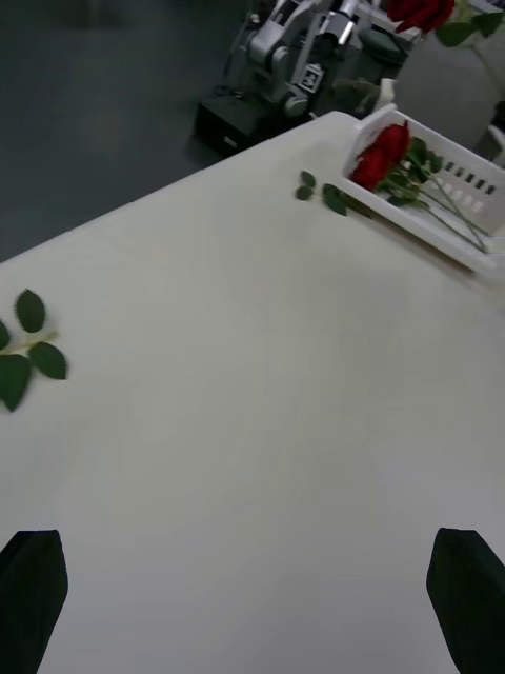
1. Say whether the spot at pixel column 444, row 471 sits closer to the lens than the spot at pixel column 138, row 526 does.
no
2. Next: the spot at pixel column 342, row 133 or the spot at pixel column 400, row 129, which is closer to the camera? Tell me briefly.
I'd say the spot at pixel column 400, row 129.
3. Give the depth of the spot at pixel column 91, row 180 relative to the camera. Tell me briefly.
Looks like 73.5 in.
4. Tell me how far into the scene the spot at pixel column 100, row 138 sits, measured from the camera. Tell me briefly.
Looks like 82.6 in.
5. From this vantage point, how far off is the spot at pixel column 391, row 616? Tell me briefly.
It's 13.6 in away.
